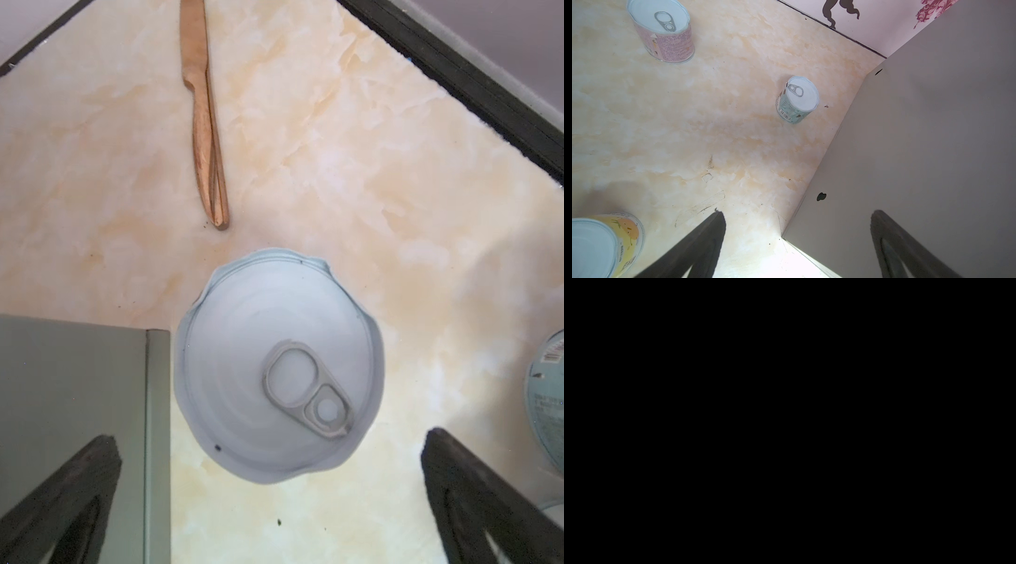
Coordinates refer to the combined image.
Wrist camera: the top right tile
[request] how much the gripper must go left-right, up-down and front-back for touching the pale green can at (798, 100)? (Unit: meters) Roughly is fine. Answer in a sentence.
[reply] Measured from the fingertips in the gripper frame, the pale green can at (798, 100) lies 0.01m right, 0.01m up and 0.23m forward.
